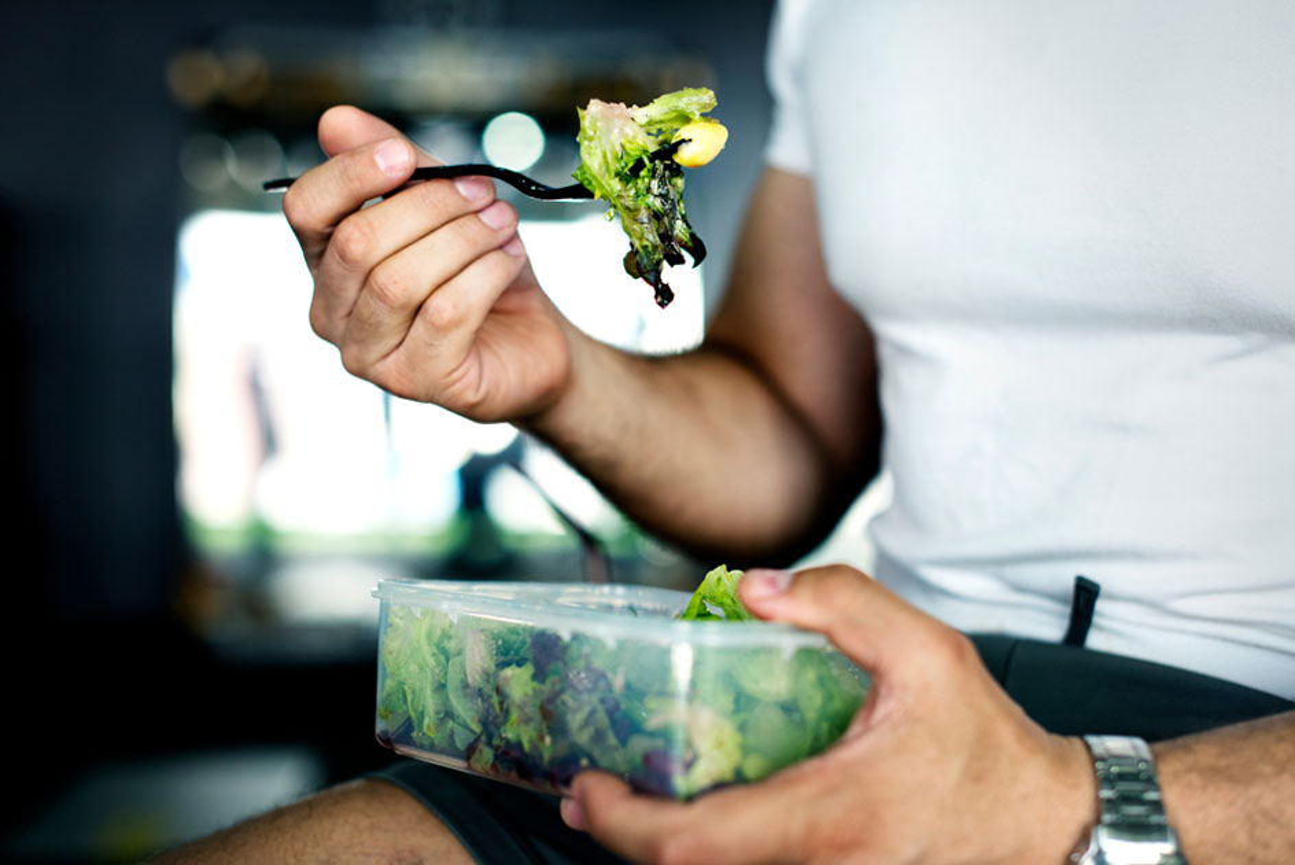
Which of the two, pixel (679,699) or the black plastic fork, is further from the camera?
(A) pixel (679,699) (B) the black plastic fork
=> B
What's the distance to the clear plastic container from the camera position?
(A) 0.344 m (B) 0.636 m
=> B
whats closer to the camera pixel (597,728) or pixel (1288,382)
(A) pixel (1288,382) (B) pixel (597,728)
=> B
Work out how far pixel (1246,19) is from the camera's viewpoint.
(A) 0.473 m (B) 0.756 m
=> B
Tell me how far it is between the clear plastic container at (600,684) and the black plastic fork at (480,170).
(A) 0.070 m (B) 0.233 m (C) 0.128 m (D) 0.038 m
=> B
